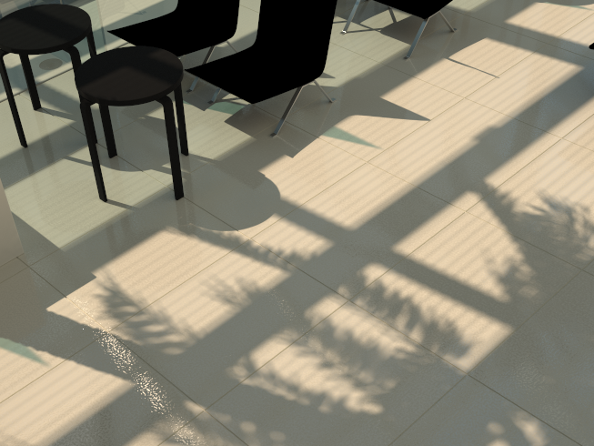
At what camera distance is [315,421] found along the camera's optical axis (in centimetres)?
393

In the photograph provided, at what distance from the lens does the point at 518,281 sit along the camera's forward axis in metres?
4.76

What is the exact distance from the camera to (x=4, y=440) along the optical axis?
3813 millimetres

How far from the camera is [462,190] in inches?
215

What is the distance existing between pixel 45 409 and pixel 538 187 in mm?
3472

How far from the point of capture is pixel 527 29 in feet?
23.7

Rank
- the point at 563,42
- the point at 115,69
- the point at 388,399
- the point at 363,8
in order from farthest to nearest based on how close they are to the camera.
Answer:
the point at 363,8, the point at 563,42, the point at 115,69, the point at 388,399

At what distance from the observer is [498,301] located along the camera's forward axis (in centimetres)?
463

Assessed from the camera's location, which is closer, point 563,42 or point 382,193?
point 382,193

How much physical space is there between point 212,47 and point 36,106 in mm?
1445

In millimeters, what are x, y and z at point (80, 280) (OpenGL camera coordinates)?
(-1317, -344, -4766)

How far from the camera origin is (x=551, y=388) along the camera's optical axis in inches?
162

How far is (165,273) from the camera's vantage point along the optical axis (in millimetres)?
4819

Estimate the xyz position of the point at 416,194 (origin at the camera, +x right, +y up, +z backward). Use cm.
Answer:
(78, 17, -543)

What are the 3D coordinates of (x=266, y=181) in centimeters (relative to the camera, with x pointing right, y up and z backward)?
(-22, 27, -556)

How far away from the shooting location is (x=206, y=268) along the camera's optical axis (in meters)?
4.85

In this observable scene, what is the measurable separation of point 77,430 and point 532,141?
3.78m

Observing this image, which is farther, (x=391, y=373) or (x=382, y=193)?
(x=382, y=193)

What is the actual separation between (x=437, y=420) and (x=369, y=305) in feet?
2.88

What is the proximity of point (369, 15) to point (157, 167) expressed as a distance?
277cm

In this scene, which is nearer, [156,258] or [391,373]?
[391,373]

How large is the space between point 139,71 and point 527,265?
2658mm

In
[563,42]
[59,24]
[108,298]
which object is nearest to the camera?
[108,298]
